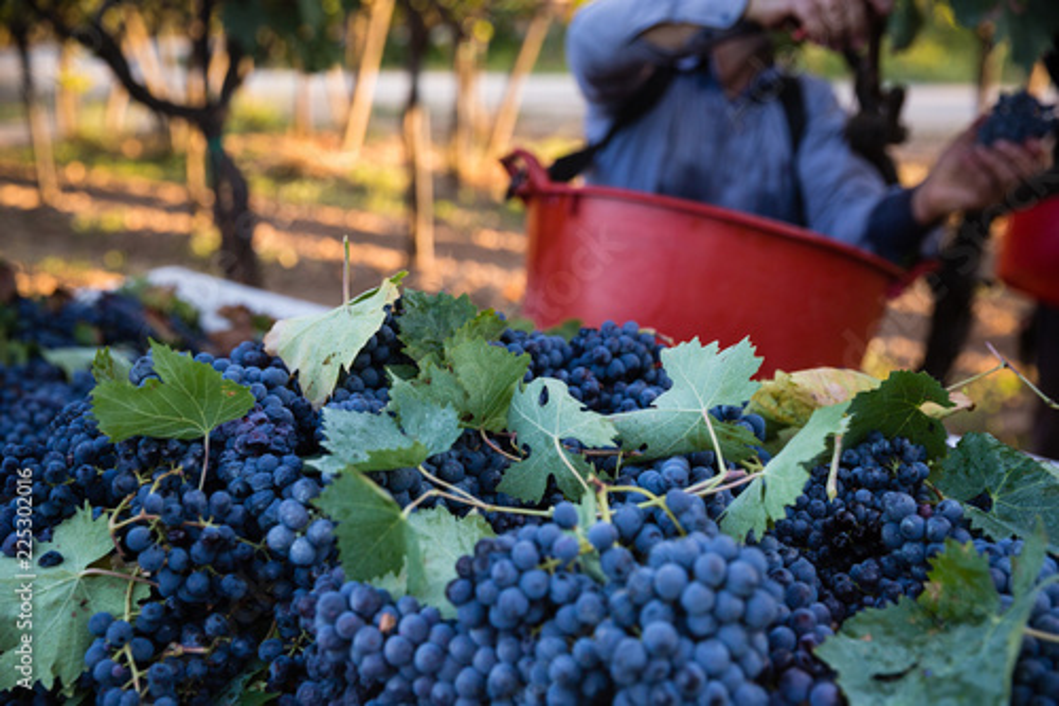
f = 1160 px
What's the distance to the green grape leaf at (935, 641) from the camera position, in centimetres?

approx. 69.1 cm

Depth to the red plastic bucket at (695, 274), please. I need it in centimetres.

approx. 117.1 cm

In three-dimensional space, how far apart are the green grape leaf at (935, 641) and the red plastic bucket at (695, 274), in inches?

approx. 21.5 in

